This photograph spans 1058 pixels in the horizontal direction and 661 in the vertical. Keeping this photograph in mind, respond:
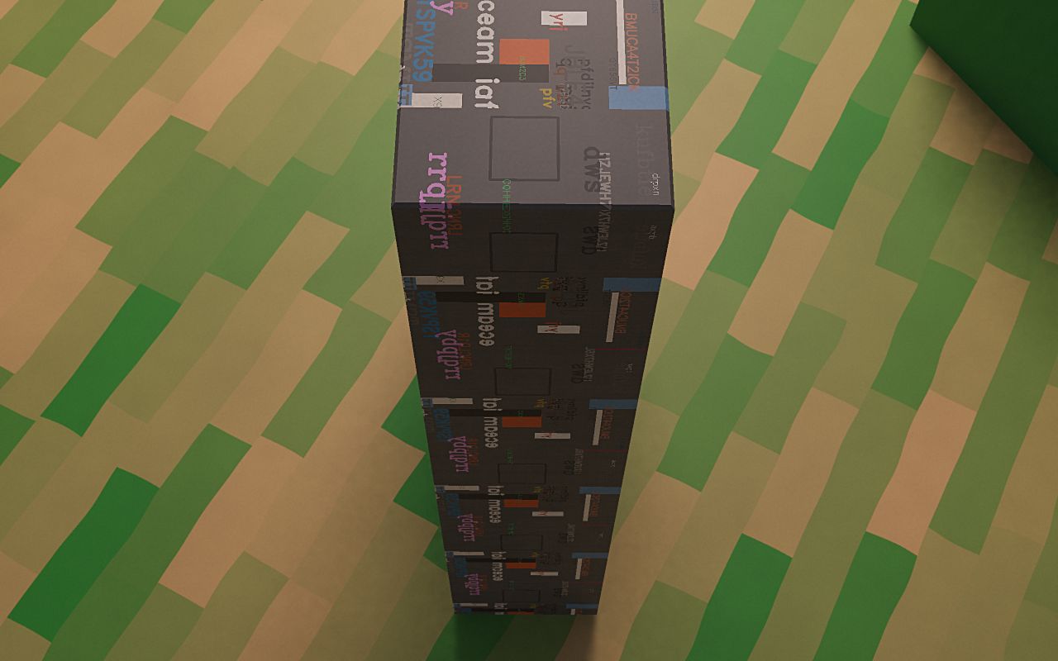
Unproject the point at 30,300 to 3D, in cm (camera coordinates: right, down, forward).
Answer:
(-21.8, -1.3, 57.5)

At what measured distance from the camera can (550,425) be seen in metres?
0.349

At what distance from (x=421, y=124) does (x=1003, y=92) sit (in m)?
0.431

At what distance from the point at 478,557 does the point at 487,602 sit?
0.180ft

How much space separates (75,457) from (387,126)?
20.7 centimetres

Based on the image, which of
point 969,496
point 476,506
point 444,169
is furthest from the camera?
point 969,496

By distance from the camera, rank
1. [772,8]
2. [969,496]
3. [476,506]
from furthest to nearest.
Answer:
[772,8] > [969,496] > [476,506]

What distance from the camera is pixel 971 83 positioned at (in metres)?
0.631

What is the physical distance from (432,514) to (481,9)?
29.1 centimetres

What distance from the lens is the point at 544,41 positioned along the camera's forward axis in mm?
275

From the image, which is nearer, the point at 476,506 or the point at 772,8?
the point at 476,506

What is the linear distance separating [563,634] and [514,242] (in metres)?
0.277

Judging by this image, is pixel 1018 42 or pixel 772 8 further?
pixel 772 8

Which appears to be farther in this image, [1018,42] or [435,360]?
[1018,42]

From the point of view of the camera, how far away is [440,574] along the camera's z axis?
518mm

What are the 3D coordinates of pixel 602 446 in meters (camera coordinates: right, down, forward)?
(0.020, 0.032, 0.361)

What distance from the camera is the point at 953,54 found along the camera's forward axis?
0.632 metres

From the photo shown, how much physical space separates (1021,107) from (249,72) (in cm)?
36.5

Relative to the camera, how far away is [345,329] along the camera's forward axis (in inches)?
22.41

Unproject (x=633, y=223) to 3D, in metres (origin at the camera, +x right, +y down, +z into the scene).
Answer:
(0.021, -0.021, 0.260)

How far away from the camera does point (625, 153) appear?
0.261 meters

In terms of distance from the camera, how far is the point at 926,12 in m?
0.635

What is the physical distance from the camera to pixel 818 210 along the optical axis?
1.968ft
